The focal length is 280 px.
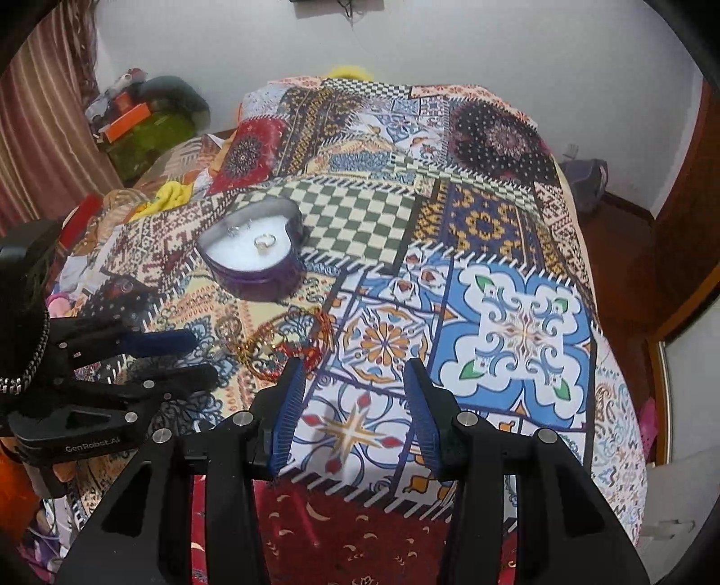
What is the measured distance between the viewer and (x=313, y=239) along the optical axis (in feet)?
0.85

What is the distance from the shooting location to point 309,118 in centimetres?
52.0

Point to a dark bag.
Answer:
[585, 180]

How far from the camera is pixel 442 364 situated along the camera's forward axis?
6.88 inches

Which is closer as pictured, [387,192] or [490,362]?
[490,362]

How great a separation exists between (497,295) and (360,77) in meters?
1.38

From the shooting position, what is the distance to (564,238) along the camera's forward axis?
13.09 inches

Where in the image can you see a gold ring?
(264, 241)

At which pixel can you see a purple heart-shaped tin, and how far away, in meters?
[263,281], 0.202 meters

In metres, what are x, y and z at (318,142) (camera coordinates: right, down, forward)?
(-0.066, -0.313, 0.498)

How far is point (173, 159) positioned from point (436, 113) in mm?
1013

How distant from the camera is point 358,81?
0.61 meters

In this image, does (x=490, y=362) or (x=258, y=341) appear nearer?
(x=490, y=362)

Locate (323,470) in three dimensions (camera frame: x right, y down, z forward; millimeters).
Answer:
(-15, 90, 125)

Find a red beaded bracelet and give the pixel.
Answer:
(293, 342)

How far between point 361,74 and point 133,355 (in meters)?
1.45

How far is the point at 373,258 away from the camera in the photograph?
9.28 inches

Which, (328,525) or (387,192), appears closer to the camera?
(328,525)

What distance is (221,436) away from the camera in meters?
0.07

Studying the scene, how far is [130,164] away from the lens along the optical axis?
113.6 centimetres

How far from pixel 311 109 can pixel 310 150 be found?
0.412 feet
